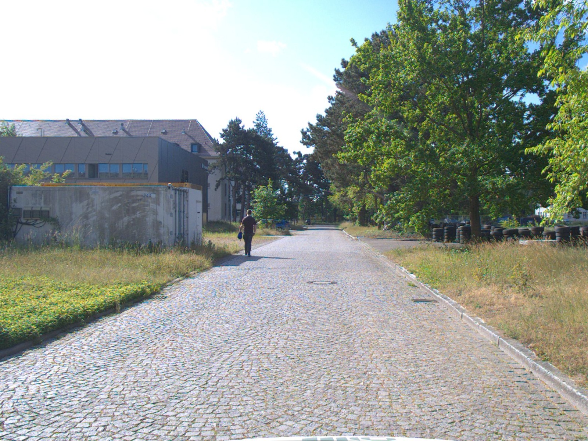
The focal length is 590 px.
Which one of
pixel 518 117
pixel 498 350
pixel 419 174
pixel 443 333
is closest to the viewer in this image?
pixel 498 350

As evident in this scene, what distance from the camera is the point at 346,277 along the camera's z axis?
15871 mm

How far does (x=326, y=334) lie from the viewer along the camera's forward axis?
26.1ft

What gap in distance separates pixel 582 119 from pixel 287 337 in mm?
5255

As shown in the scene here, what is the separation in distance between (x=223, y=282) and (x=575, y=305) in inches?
340

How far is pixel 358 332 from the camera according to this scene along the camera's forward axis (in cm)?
825

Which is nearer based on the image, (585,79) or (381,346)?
(381,346)

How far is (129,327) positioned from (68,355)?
5.55 feet

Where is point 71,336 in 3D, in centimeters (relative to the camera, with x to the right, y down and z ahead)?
(-297, 148, 808)

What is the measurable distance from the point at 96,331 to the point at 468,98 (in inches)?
655

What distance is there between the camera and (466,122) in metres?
24.1

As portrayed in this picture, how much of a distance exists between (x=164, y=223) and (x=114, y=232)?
1861mm

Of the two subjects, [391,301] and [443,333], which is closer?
[443,333]

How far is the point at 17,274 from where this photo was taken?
13528mm

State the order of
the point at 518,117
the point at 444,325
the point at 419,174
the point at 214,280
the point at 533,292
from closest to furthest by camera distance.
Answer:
the point at 444,325, the point at 533,292, the point at 214,280, the point at 518,117, the point at 419,174

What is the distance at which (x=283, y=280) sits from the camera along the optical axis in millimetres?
15176

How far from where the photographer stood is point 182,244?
22165 millimetres

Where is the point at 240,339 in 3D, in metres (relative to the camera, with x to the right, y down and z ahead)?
(-0.69, 1.47, 7.73)

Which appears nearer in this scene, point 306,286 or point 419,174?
point 306,286

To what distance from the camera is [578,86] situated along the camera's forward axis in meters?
8.38

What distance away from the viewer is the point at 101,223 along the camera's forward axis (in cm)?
2194

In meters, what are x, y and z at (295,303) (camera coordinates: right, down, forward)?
(0.03, 1.46, 11.01)

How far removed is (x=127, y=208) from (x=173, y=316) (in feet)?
42.7
